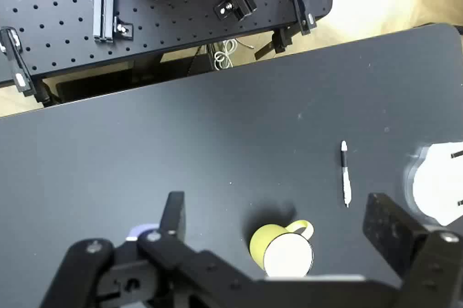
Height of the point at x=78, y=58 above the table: 0.0 in
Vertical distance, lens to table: 23.9 in
